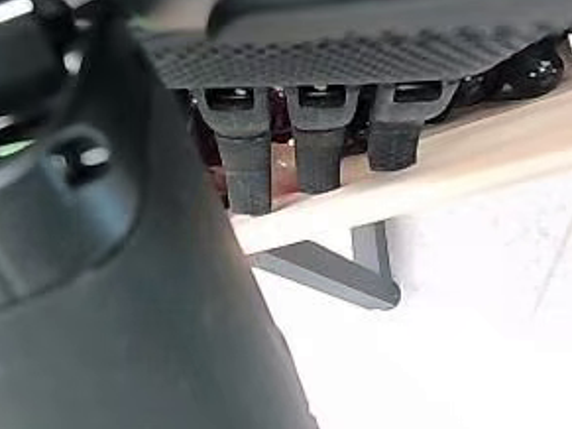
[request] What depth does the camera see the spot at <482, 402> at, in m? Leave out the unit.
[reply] 0.518
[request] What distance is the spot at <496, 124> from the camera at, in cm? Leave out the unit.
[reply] 14.8
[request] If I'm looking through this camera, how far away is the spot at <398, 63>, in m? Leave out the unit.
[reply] 0.079
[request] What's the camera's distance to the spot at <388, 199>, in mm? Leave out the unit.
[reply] 149
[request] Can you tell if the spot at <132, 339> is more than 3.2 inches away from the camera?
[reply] No
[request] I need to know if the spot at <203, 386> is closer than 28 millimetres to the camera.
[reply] No
